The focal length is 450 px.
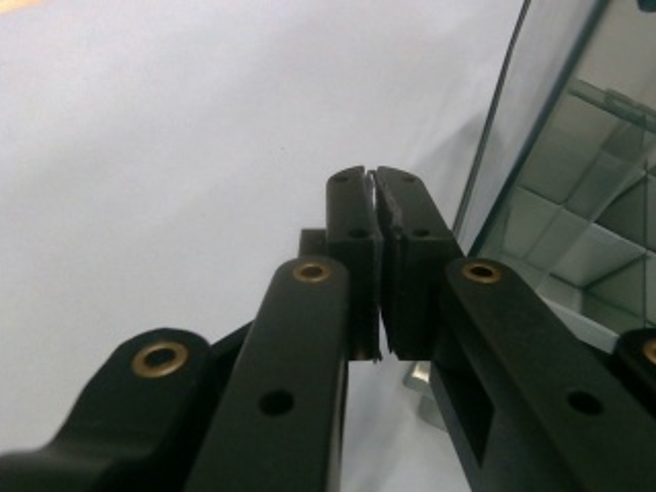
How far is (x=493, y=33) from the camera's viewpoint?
314mm

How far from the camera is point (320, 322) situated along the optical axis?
0.07 meters

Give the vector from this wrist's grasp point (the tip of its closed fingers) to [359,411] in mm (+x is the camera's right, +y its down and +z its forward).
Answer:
(3, 68, 62)

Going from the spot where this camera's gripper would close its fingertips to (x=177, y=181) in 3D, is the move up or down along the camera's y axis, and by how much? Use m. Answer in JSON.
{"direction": "up", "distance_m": 0.024}

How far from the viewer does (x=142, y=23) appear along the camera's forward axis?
0.24 meters

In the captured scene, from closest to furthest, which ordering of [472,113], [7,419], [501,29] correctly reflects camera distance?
[7,419], [472,113], [501,29]

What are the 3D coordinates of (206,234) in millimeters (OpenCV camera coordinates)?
(-52, -5, 192)

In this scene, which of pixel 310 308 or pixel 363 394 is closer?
pixel 310 308

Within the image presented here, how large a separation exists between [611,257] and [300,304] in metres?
0.17

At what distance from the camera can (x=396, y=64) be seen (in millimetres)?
272

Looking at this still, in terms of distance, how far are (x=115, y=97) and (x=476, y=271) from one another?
20.2 centimetres

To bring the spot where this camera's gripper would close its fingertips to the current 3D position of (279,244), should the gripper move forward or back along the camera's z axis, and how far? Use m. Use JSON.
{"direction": "forward", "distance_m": 0.090}

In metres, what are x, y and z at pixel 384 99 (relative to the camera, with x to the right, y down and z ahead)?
(0.033, -0.085, 0.255)

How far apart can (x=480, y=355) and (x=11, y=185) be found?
0.20m

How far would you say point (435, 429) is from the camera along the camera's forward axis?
6.76 inches

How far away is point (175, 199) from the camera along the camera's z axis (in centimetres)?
19.7

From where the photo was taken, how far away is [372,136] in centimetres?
23.9

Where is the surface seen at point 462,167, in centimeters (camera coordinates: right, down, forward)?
(7.4, -4.3, 24.1)

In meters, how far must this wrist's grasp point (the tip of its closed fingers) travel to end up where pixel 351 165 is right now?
0.12

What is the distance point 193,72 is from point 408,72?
127 millimetres

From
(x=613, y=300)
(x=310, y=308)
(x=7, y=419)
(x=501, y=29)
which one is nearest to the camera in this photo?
(x=310, y=308)

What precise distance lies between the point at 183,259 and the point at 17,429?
7.8cm

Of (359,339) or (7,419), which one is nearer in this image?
(359,339)

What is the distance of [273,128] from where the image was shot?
22.8 centimetres

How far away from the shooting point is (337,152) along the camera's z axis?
22.9 centimetres

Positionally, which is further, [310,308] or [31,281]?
[31,281]

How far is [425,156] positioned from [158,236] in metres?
0.14
